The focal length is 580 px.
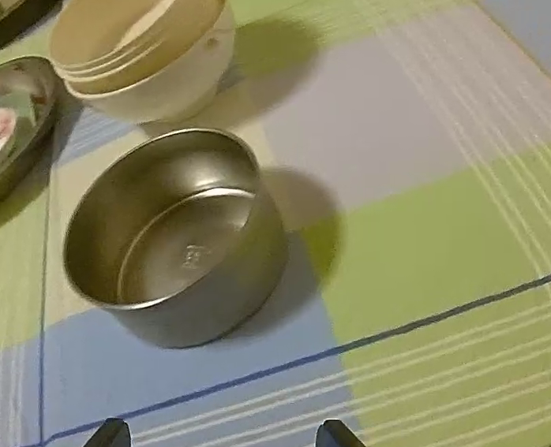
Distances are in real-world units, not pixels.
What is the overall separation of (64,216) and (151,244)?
9.5 cm

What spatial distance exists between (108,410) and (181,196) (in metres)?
0.134

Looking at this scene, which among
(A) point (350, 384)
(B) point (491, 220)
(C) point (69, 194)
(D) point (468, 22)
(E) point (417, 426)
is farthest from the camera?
(C) point (69, 194)

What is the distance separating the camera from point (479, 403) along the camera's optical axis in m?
0.226

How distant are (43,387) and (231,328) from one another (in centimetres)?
12.3

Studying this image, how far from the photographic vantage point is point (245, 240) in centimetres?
26.4

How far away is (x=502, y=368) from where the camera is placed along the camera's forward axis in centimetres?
23.2

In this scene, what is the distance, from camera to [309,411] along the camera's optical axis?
252mm

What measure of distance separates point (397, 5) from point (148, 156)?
0.718 feet

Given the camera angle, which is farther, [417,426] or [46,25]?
[46,25]

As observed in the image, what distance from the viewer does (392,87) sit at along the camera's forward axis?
14.03 inches

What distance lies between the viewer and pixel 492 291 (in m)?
0.254

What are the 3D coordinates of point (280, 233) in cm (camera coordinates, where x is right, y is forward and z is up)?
(0.3, 29.9, -0.5)

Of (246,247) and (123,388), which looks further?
(123,388)

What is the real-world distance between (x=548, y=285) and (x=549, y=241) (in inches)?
0.95

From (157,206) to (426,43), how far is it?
0.673ft

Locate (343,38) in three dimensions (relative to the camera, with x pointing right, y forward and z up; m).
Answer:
(0.050, 0.406, 0.133)

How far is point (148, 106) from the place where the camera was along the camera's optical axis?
364mm

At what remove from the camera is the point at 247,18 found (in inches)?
18.40

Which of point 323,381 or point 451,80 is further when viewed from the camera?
point 451,80

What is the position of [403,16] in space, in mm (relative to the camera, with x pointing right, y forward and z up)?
(93, 398, 148)

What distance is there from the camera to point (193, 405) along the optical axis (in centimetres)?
27.3

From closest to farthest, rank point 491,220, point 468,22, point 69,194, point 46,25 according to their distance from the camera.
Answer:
point 491,220 < point 468,22 < point 69,194 < point 46,25
